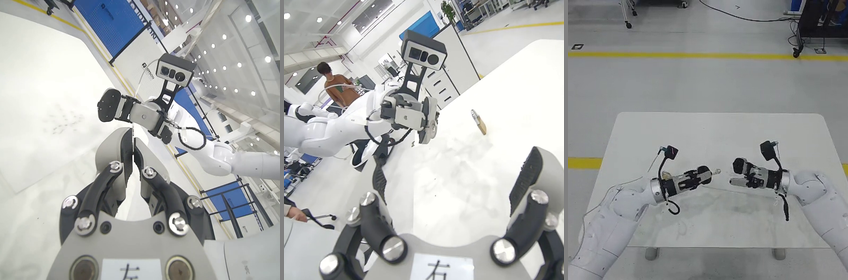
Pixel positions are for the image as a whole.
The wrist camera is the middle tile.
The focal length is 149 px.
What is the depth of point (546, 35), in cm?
226.3
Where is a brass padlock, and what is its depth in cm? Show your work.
Pixel: (480, 124)
Endpoints: (471, 109), (486, 133)
Size in the image = √((486 - 471)² + (133 - 109)²) = 28 px
Physical size ≈ 6.9 cm
Depth = focal length × physical size / size in the image = 149 × 6.9 / 28 = 36.7 cm
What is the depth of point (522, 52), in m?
0.52
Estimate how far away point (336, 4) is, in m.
4.07
